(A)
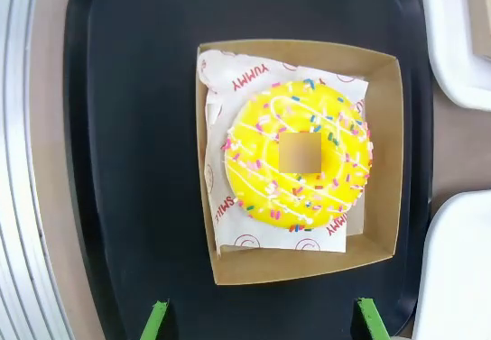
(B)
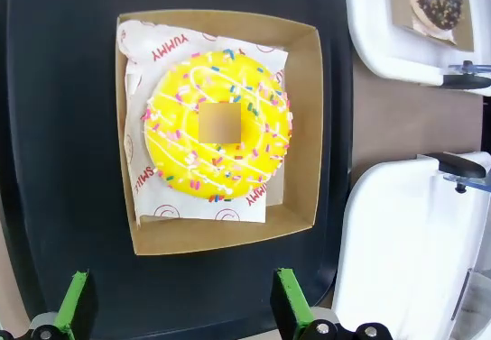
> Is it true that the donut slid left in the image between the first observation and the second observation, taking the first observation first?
yes
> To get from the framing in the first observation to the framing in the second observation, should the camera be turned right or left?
right
